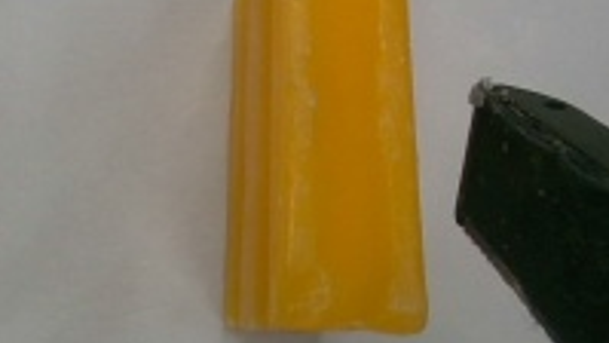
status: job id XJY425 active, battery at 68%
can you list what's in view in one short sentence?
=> there's a shiny yellow bar and a dark gripper finger against a pale whitish surface.
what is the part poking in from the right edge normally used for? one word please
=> gripping
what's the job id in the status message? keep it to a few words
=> job id XJY425
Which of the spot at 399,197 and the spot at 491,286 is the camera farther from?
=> The spot at 491,286.
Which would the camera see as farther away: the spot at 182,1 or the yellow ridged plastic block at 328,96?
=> The spot at 182,1.
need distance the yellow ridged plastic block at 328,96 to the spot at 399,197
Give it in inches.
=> Roughly 1.0 inches.
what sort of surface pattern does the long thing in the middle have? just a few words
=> lengthwise ridges or grooves
